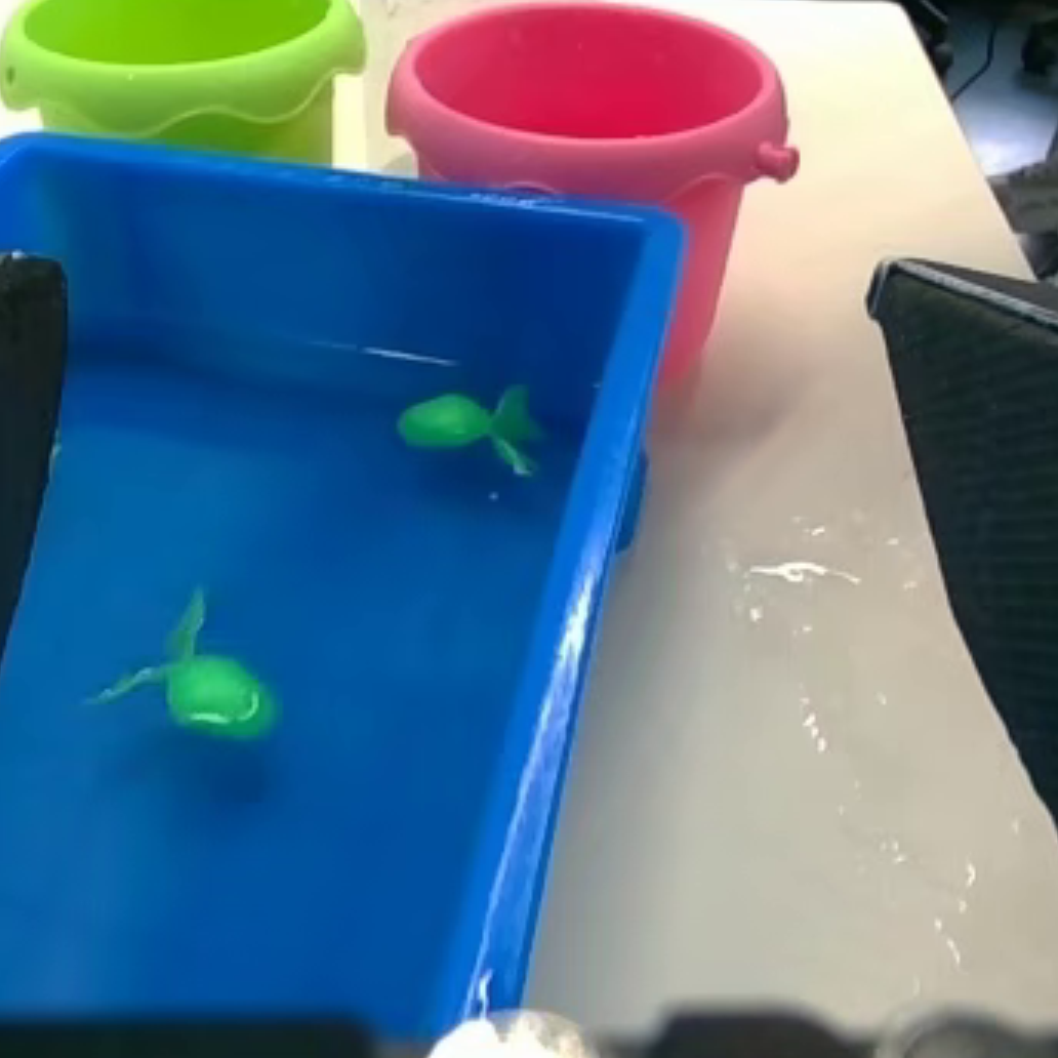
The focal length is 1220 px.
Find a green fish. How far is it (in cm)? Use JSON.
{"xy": [450, 419], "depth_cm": 32.8}
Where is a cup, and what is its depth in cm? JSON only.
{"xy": [182, 69], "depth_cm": 36.0}
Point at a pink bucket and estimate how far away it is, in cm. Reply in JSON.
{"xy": [607, 99], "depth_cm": 40.6}
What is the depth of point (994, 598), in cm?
8.3
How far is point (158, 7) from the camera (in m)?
0.444
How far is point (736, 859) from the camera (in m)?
0.245
